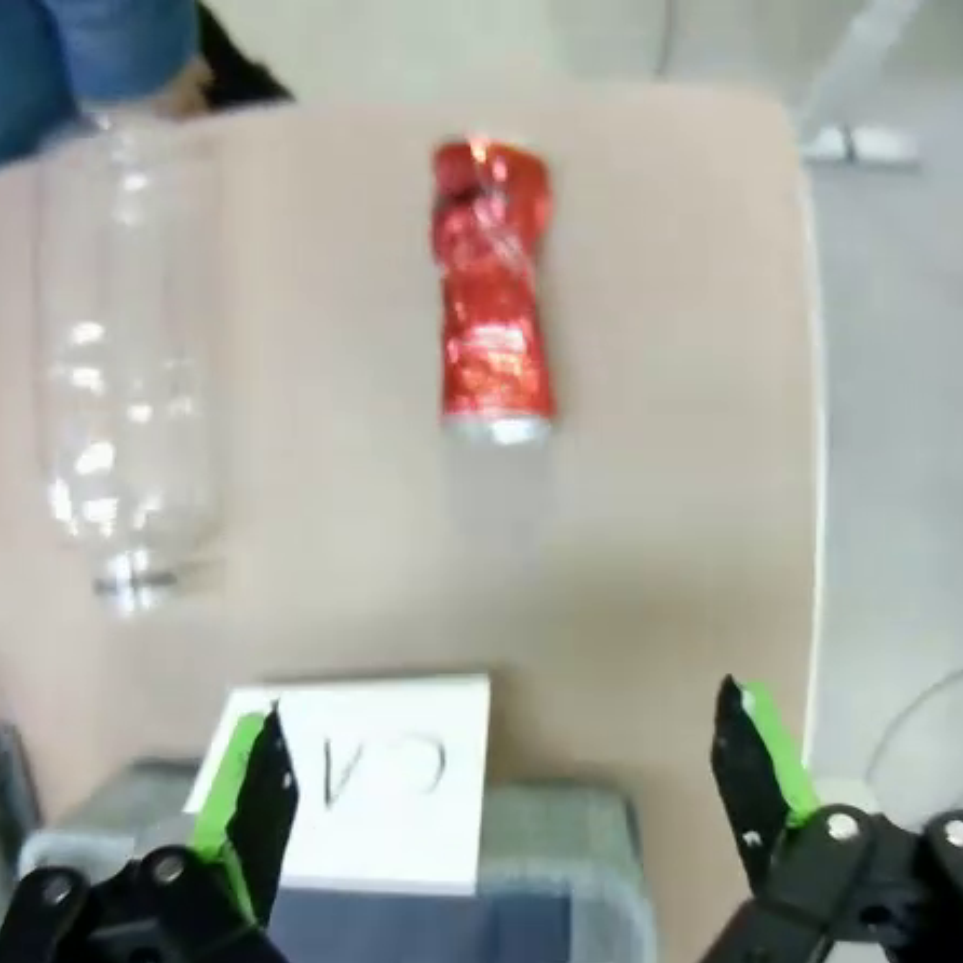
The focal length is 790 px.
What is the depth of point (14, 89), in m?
0.355
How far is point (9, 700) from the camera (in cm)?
40.3
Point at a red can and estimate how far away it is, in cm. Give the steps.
Location: (493, 206)
Endpoints: (444, 292), (537, 290)
Span in pixels = √((537 − 444)² + (292 − 290)²) = 93 px
Actual span ≈ 4.0 cm
Distance from the camera = focal length × actual span / span in pixels = 790 × 4.0 / 93 = 34.0 cm
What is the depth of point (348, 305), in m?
0.369
